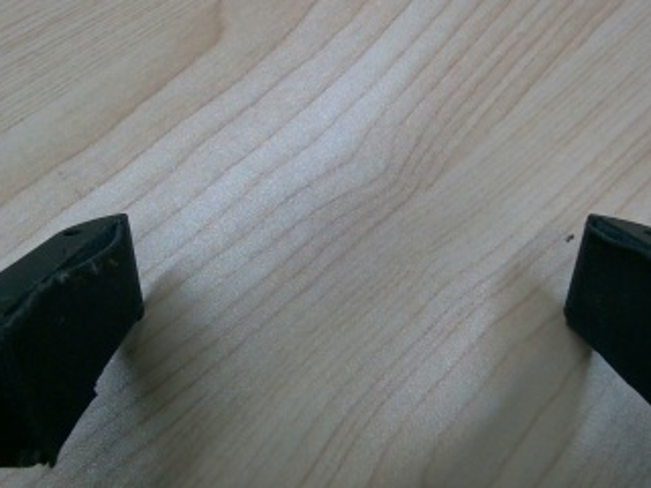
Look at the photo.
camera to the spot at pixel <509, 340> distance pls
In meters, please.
0.094
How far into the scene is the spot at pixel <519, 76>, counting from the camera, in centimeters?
12.2
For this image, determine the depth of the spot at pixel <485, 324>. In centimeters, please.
9.5
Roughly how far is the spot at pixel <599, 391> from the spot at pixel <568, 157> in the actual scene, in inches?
2.2
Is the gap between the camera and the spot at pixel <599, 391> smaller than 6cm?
No.
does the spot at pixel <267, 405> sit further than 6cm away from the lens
Yes.
